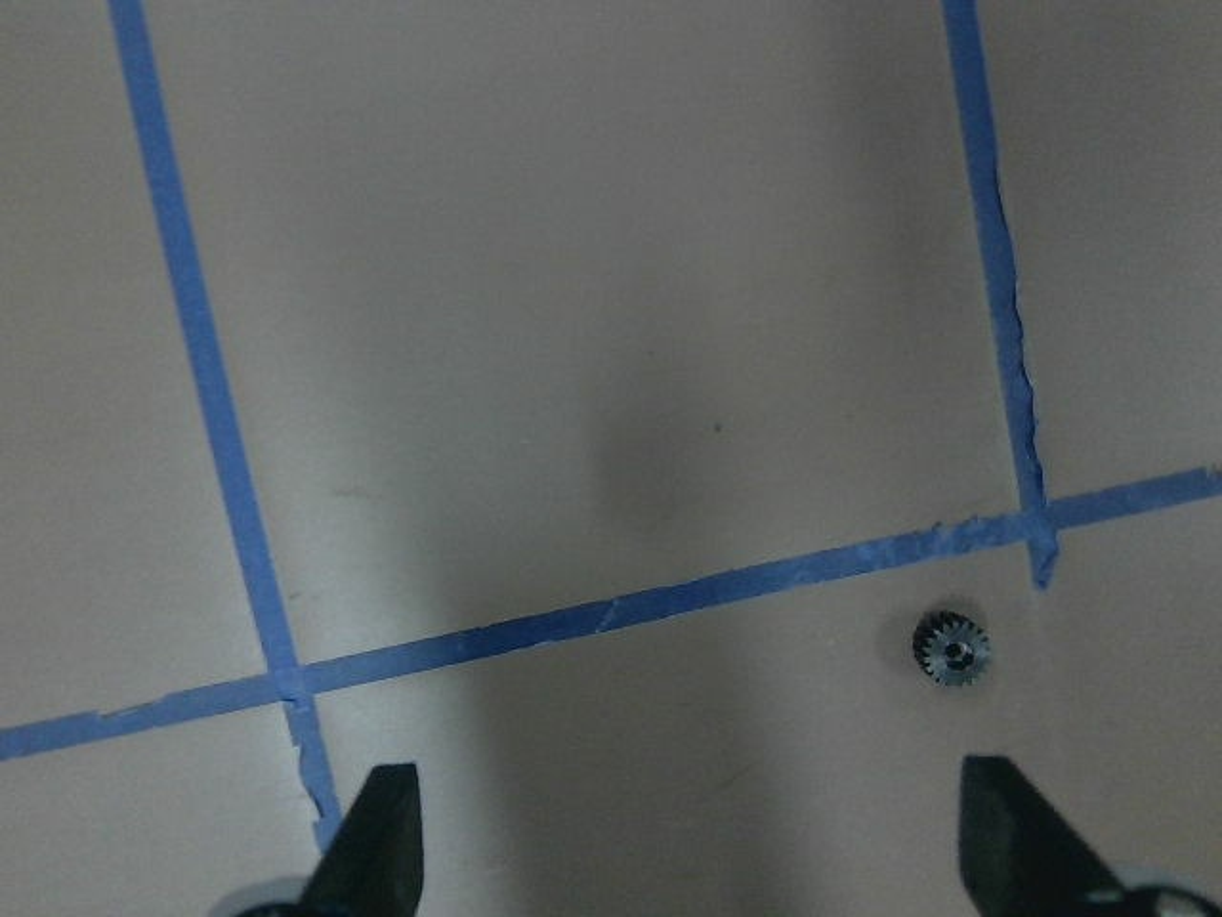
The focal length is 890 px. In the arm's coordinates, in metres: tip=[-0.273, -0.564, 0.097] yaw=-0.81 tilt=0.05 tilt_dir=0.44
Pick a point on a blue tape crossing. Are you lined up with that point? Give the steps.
Blue tape crossing: pixel (1043, 530)
Where the gripper would land: (652, 616)
Offset right in the picture ≈ 0.124 m
Offset up in the picture ≈ 0.024 m
Picture right, in the arm's axes = (cos(yaw), sin(yaw)) = (cos(-0.81), sin(-0.81)) = (0.689, -0.724)
Picture up, in the arm's axes = (-sin(yaw), cos(yaw)) = (0.724, 0.689)
Move = offset right × picture right + offset up × picture up = 0.124 × (0.689, -0.724) + 0.024 × (0.724, 0.689) = (0.103, -0.073) m
Target = tip + move = (-0.273, -0.564) + (0.103, -0.073) = (-0.170, -0.637) m
Distance to move = √(0.103² + (-0.073)²) = 0.126 m
Lined up (within 0.02 m)? 0.126 ≥ 0.02, so no
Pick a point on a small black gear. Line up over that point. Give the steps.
Small black gear: pixel (949, 652)
Where the gripper would land: (652, 616)
Offset right in the picture ≈ 0.094 m
Offset up in the picture ≈ -0.013 m
Picture right, in the arm's axes = (cos(yaw), sin(yaw)) = (cos(-0.81), sin(-0.81)) = (0.689, -0.724)
Picture up, in the arm's axes = (-sin(yaw), cos(yaw)) = (0.724, 0.689)
Move = offset right × picture right + offset up × picture up = 0.094 × (0.689, -0.724) + (-0.013) × (0.724, 0.689) = (0.055, -0.077) m
Target = tip + move = (-0.273, -0.564) + (0.055, -0.077) = (-0.218, -0.641) m
Distance to move = √(0.055² + (-0.077)²) = 0.095 m
Already lined up (within 0.02 m)? 0.095 ≥ 0.02, so no
